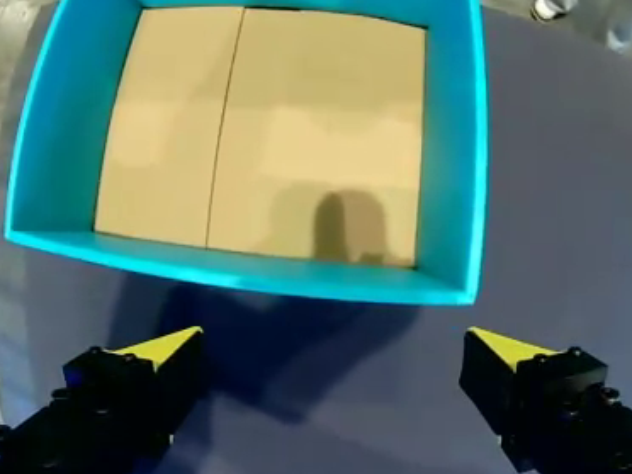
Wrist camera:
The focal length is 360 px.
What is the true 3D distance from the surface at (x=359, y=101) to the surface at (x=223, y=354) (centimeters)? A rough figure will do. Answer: 30 centimeters.
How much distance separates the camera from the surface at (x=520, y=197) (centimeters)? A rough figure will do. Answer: 35 centimeters.
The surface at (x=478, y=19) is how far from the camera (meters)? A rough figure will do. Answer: 0.21 meters.
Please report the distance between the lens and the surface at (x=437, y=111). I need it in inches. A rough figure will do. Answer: 12 inches.
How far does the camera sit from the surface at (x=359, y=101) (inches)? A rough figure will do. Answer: 14 inches.
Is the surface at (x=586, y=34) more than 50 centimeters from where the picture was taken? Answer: Yes.
